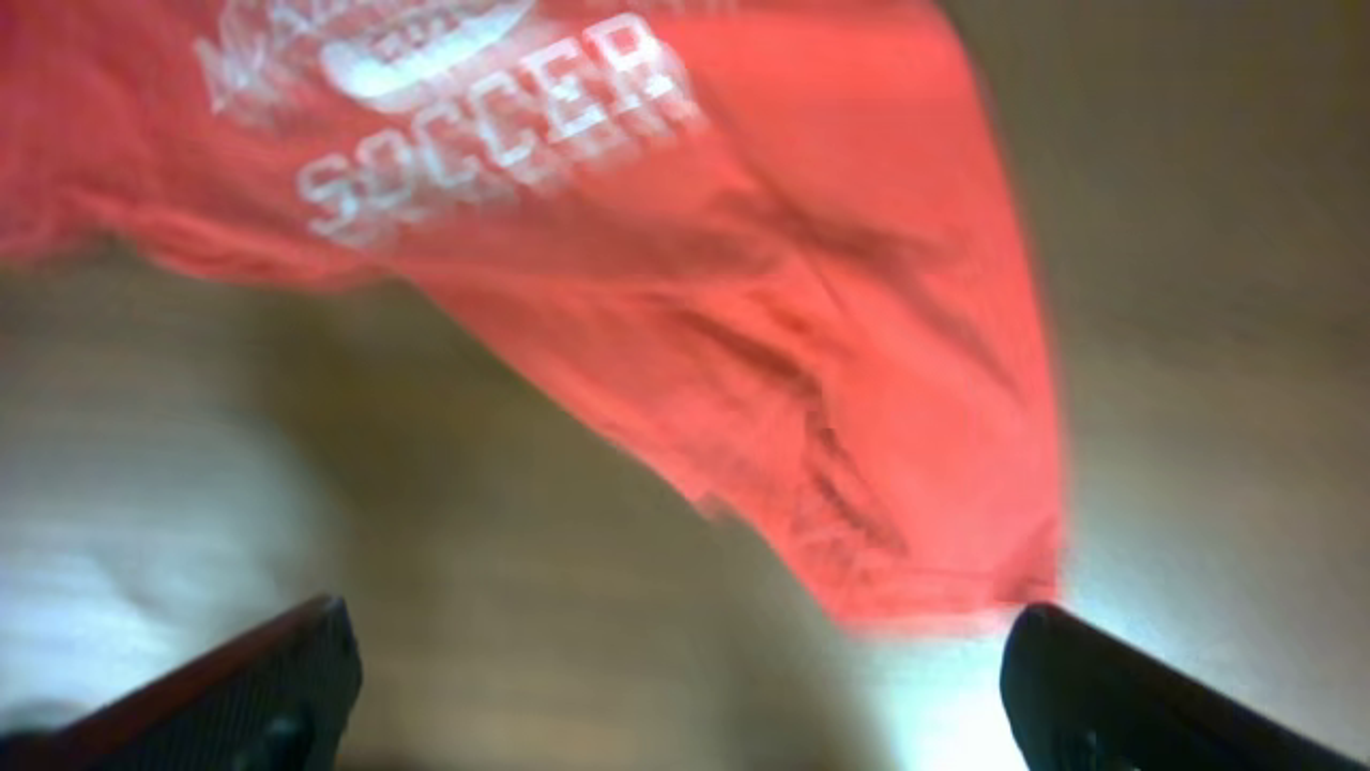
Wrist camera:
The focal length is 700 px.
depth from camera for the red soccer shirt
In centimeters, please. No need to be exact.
42 cm
